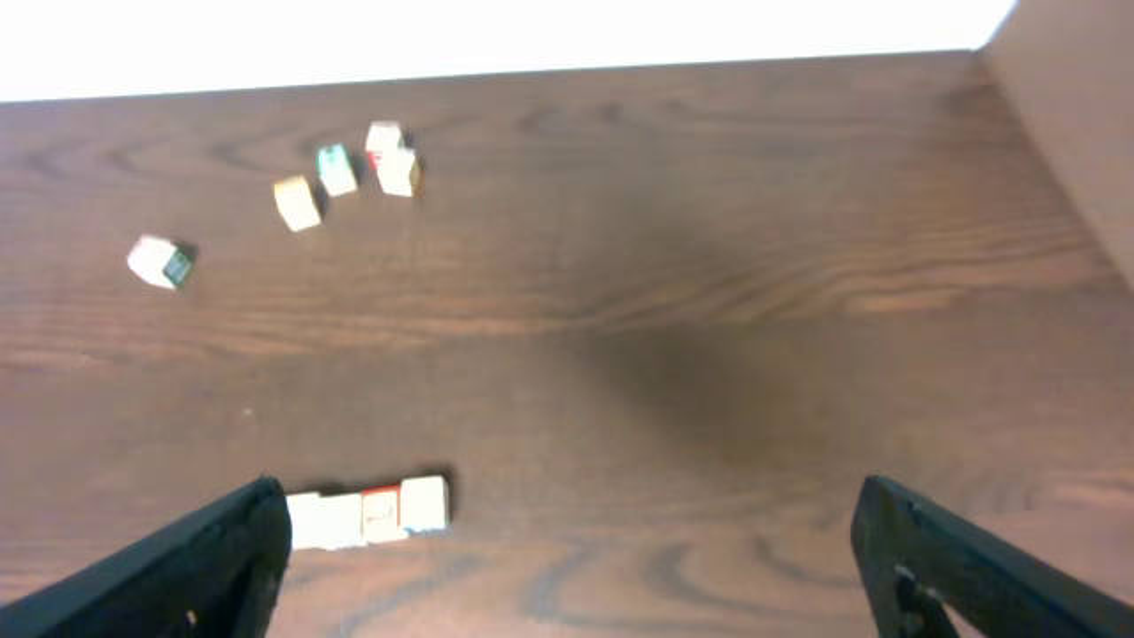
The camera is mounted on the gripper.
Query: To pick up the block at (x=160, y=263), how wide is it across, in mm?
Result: 53
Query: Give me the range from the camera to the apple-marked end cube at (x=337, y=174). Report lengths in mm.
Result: 566
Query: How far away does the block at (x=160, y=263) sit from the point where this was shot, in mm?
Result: 512
